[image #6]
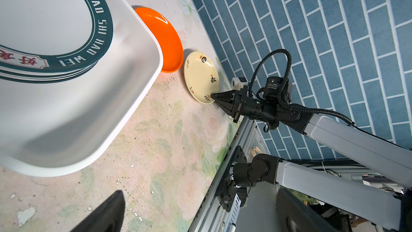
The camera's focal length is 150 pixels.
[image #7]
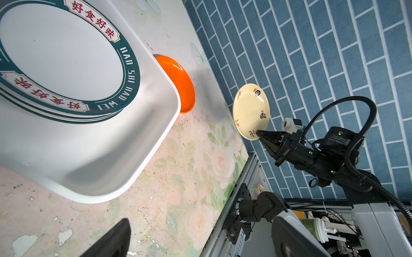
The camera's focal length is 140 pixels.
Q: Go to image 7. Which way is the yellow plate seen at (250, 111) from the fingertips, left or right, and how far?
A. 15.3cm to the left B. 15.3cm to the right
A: B
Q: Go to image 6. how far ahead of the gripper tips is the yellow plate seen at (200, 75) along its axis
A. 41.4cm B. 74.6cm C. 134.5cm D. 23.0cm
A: A
